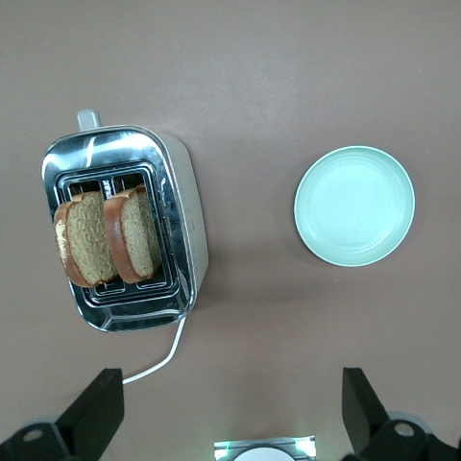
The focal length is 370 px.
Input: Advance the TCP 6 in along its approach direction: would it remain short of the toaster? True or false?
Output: True
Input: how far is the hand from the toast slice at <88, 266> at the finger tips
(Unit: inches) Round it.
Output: 12 in
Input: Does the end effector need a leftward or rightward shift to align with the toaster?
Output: Left
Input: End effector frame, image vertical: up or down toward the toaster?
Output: Up
